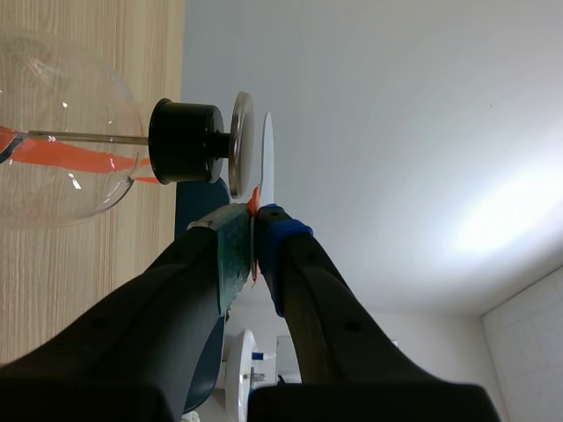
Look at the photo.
The metal plate seen at (242, 145) — depth?
Approx. 0.146 m
Give an estimate of the distance between the stopper seen at (183, 141) and the metal plate seen at (242, 145).
Approx. 0.025 m
Which is further into the scene, the stopper seen at (183, 141) or the spot at (256, 367)?
The spot at (256, 367)
Give the depth of the spot at (531, 58) relative to the camera.
Approx. 0.933 m
Can you tell how far the spot at (132, 221) is from the camera?
Approx. 0.392 m
Order the spot at (524, 267) and the spot at (265, 370) by distance to the camera: which is closest?
The spot at (524, 267)
